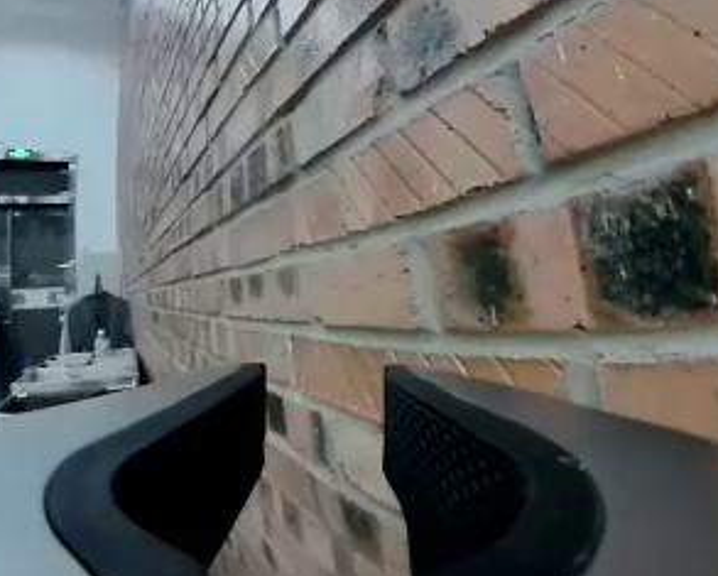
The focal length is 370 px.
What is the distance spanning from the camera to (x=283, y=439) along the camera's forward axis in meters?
0.37

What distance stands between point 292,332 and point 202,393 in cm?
23.8

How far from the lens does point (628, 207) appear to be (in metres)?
0.11

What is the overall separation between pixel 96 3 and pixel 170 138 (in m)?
5.71

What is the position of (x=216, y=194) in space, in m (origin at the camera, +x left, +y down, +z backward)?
(0.189, -0.118, -0.457)

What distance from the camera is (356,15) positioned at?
0.627 ft

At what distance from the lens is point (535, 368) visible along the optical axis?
14.9 cm

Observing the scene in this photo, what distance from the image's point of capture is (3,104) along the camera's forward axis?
3.04m

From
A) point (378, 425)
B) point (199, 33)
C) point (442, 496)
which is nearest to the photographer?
point (442, 496)

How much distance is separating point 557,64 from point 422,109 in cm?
7.1

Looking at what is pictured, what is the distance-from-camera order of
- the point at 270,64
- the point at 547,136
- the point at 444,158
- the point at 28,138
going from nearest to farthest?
1. the point at 547,136
2. the point at 444,158
3. the point at 270,64
4. the point at 28,138

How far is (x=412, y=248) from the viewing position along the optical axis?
19.3cm

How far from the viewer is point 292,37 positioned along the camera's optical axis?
0.838 ft

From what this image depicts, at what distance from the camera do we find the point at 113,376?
1199mm

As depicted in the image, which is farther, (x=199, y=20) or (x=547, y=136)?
(x=199, y=20)

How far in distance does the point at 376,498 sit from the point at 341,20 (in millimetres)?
327

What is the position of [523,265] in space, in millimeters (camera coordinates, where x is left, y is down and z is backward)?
(-66, -7, -146)

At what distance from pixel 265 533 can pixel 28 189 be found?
5.10 m

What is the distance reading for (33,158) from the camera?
11.051 feet

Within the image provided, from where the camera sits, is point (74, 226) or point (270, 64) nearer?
point (270, 64)

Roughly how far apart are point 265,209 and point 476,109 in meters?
0.23

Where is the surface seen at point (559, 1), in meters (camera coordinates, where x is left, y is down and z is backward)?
(-0.080, -0.102, -0.104)

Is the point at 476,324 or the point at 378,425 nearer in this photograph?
the point at 476,324
